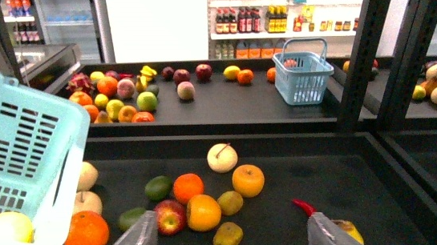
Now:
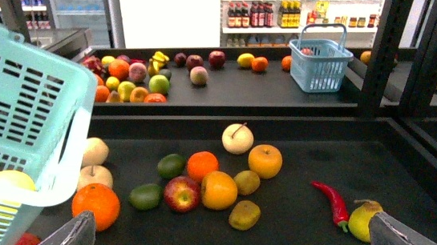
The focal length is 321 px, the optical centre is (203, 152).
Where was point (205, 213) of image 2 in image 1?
[191, 235]
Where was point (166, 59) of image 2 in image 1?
[154, 73]
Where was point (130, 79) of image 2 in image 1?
[118, 96]
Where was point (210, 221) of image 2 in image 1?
[196, 243]
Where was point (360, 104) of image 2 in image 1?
[340, 119]
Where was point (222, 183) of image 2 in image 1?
[206, 207]
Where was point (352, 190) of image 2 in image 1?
[330, 207]
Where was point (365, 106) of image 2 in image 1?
[344, 121]
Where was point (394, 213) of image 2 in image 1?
[370, 229]
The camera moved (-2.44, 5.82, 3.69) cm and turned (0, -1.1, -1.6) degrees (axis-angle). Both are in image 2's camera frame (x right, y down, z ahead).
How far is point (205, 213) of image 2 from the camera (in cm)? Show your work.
Same point in image 1: (191, 235)
Lens distortion: small
With the camera's turn undone = (191, 235) rotated by (0, 1.1, 1.6) degrees = (195, 235)
Parallax in y = 235 - 213 = 22 px
Pixels from centre = 235 - 152 = 83 px
Depth = (focal length × move down - pixels from centre × move ahead) / parallax = (321 × 5.82 - 83 × 3.69) / 22 = (1868.22 - 306.27) / 22 = 1561.95 / 22 = 71.0 cm
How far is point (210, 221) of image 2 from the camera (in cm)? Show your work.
Same point in image 1: (196, 243)
Lens distortion: small
With the camera's turn undone = (196, 243) rotated by (0, 1.1, 1.6) degrees = (200, 243)
Parallax in y = 243 - 221 = 22 px
Pixels from centre = 243 - 152 = 91 px
Depth = (focal length × move down - pixels from centre × move ahead) / parallax = (321 × 5.82 - 91 × 3.69) / 22 = (1868.22 - 335.79) / 22 = 1532.43 / 22 = 69.7 cm
